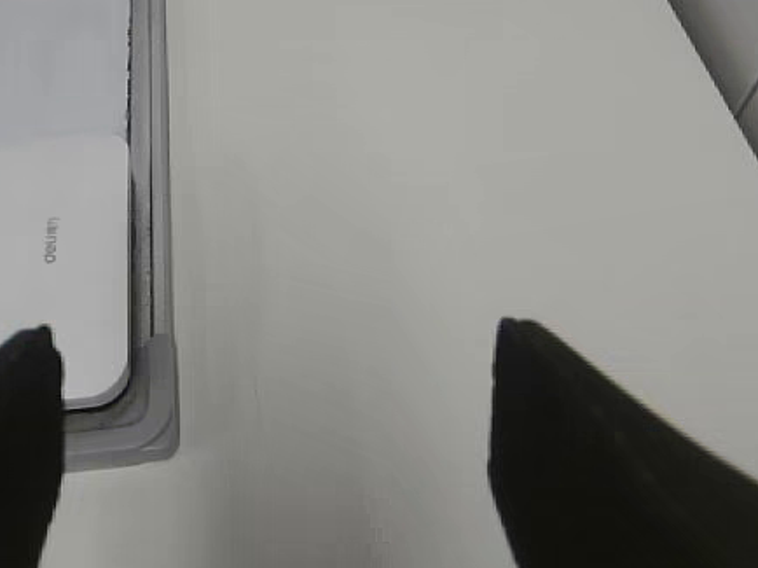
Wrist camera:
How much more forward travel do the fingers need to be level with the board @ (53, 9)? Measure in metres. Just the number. 0.383
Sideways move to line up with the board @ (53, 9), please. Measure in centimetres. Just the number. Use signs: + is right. -11.6
